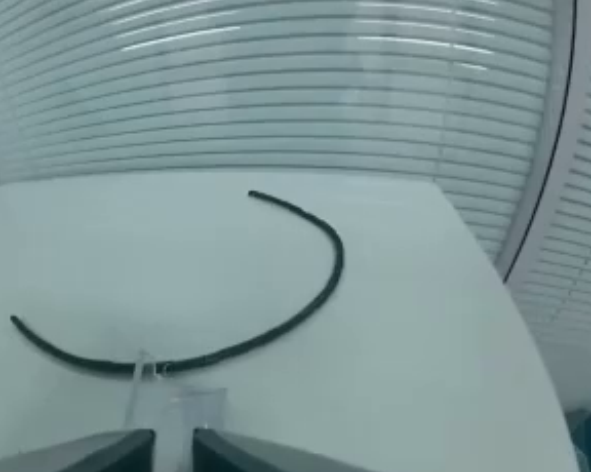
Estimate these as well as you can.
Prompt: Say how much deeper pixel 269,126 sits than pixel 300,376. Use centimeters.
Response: 27.6 cm

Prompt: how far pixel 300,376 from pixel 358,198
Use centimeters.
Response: 24.4 cm

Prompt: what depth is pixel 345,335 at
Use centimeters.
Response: 19.9 cm

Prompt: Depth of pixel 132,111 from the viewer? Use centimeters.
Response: 43.7 cm

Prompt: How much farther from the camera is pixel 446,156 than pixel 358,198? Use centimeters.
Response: 7.8 cm

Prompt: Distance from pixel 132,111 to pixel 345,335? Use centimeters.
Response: 45.7 cm

